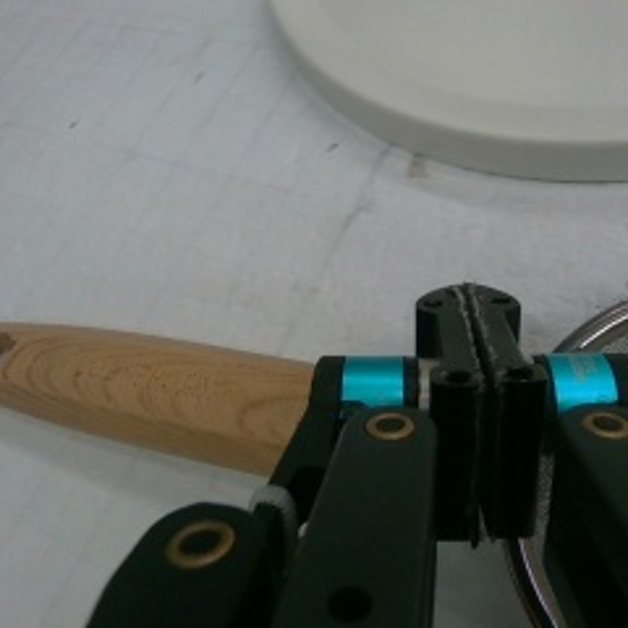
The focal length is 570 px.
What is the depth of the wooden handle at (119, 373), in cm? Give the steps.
Real size ≈ 2.2 cm
Opposite edges: (108, 434), (127, 334)
Size in pixels = √((127 - 108)² + (434 - 334)²) = 102 px
Depth = focal length × real size / size in pixels = 570 × 2.2 / 102 = 12.3 cm
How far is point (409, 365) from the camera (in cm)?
8.6
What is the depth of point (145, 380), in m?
0.12
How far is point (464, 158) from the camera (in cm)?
13.5
